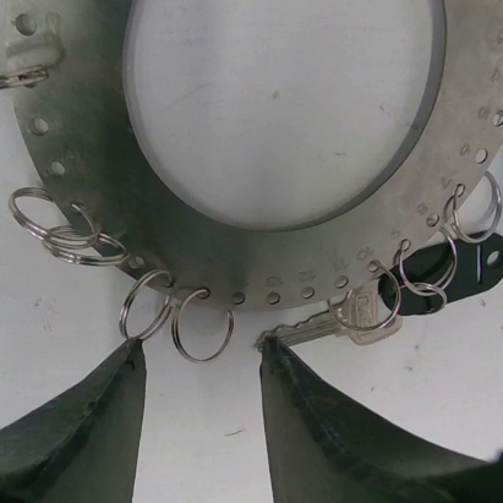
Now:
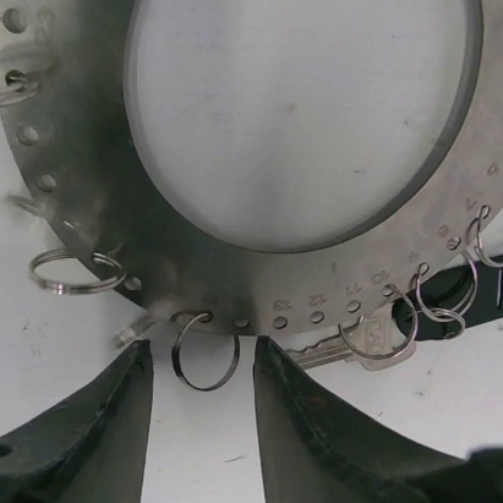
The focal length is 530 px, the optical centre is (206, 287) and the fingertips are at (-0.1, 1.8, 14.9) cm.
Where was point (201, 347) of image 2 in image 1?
[199, 317]
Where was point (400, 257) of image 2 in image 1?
[383, 234]
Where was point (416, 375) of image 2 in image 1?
[404, 349]
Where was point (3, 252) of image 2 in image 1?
[16, 232]
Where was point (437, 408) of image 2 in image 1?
[427, 383]
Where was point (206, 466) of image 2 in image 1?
[206, 440]
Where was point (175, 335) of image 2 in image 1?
[175, 311]
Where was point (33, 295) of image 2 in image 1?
[44, 272]
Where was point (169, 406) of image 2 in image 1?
[168, 381]
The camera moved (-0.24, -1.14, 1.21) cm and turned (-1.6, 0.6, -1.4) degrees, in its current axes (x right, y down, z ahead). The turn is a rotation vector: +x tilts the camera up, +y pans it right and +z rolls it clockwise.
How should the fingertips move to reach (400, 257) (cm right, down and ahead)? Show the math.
Match in image 1: (383, 234)
Lens distortion: small
With the camera's turn undone = (383, 234) rotated by (1.6, -0.6, 1.4) degrees = (379, 223)
Shift in y = 223 - 257 = -34 px
Pixels from centre = 223 - 287 = -64 px
Depth = (focal length × move down - pixels from centre × move ahead) / shift = (530 × (-1.14) - (-64) × 1.21) / (-34) = (-604.2 - (-77.44)) / (-34) = -526.76 / (-34) = 15.5 cm
Right of the camera = (x - centre x) × depth / focal length = (400 - 206) × 15.5 / 530 = 5.7 cm
Down from the camera = (y - centre y) × depth / focal length = (257 - 287) × 15.5 / 530 = -0.9 cm
From the fingertips = (right, down, depth) - fingertips = (5.7, -0.9, 15.5) - (-0.1, 1.8, 14.9) = (5.8, -2.7, 0.6) cm
Between the fingers? no
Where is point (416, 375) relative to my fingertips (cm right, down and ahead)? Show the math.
Match in image 1: (404, 349)
Lens distortion: small
With the camera's turn undone = (404, 349) rotated by (1.6, -0.6, 1.4) degrees = (396, 339)
Shift in y = 339 - 375 = -36 px
Pixels from centre = 339 - 287 = 52 px
Depth = (focal length × move down - pixels from centre × move ahead) / shift = (530 × (-1.14) - 52 × 1.21) / (-36) = (-604.2 - 62.92) / (-36) = -667.12 / (-36) = 18.5 cm
Right of the camera = (x - centre x) × depth / focal length = (416 - 206) × 18.5 / 530 = 7.3 cm
Down from the camera = (y - centre y) × depth / focal length = (375 - 287) × 18.5 / 530 = 3.1 cm
From the fingertips = (right, down, depth) - fingertips = (7.3, 3.1, 18.5) - (-0.1, 1.8, 14.9) = (7.4, 1.3, 3.6) cm
Between the fingers? no
